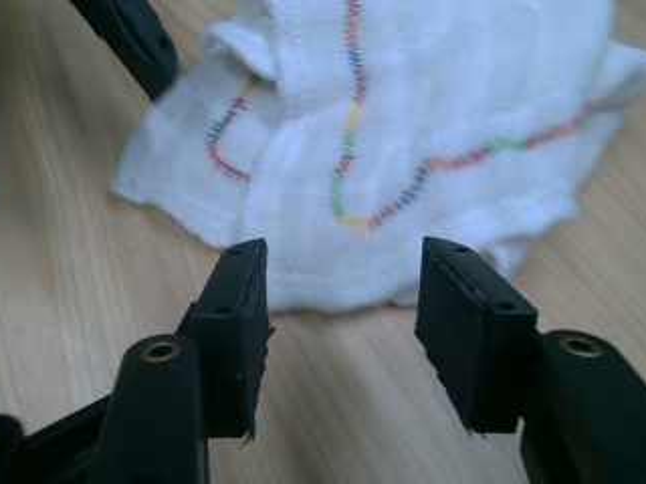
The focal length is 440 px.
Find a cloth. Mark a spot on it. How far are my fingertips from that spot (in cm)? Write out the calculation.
Where the fingertips would meet: at (342, 267), depth ≈ 11.2 cm
Cloth: at (376, 124), depth ≈ 15.0 cm
Forward = object depth - fingertip depth = 15.0 - 11.2 = 3.8 cm
Right of the fingertips ≈ 1.5 cm
Down from the fingertips ≈ -4.7 cm
Straight-line distance = sqrt(forward^2 + right^2 + down^2) = sqrt(3.8^2 + 1.5^2 + (-4.7)^2) = 6.2 cm
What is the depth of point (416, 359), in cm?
13.2
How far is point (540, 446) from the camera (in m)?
0.067
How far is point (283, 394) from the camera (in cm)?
12.3
